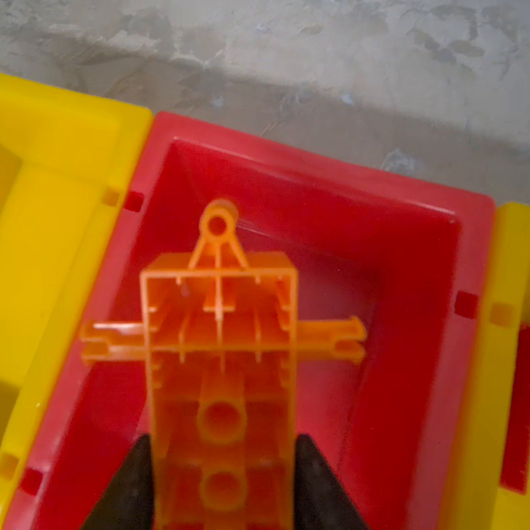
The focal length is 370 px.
The red bin at (413, 252) within 4.6 centimetres of the fingers' ends?
a) No b) Yes
a)
